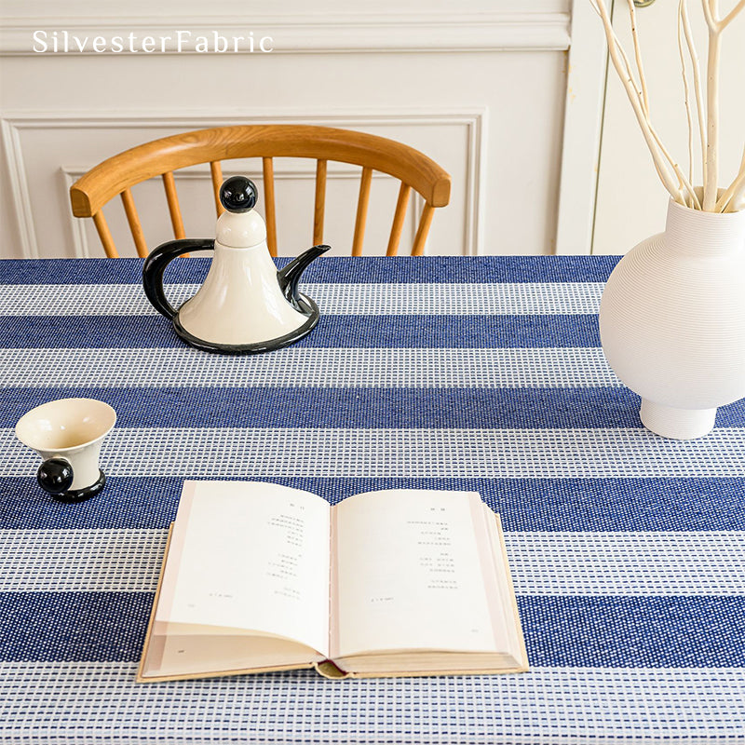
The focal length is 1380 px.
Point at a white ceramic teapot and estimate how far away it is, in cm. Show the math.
Position in the image: (237, 284)
Opposite edges: (221, 187), (271, 349)
Size in the image = √((271 − 221)² + (349 − 187)²) = 170 px
Actual size ≈ 17.4 cm
Distance from the camera = focal length × actual size / size in the image = 1380 × 17.4 / 170 = 141.2 cm
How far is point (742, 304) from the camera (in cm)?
120.4
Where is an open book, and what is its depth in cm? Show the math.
Position in the image: (332, 585)
Opposite edges: (159, 585), (511, 588)
Size in the image = √((511 − 159)² + (588 − 585)²) = 352 px
Actual size ≈ 27.5 cm
Distance from the camera = focal length × actual size / size in the image = 1380 × 27.5 / 352 = 107.8 cm
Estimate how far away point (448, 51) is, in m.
2.124
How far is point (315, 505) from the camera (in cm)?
116.4
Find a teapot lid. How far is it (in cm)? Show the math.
Position in the image: (239, 214)
Opposite edges: (237, 176), (242, 248)
Size in the image = √((242 − 237)² + (248 − 176)²) = 72 px
Actual size ≈ 7.2 cm
Distance from the camera = focal length × actual size / size in the image = 1380 × 7.2 / 72 = 138.0 cm
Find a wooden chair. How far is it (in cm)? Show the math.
Position in the image: (265, 149)
Opposite edges: (70, 188), (447, 174)
Size in the image = √((447 − 70)² + (188 − 174)²) = 377 px
Actual size ≈ 49.2 cm
Distance from the camera = focal length × actual size / size in the image = 1380 × 49.2 / 377 = 180.1 cm
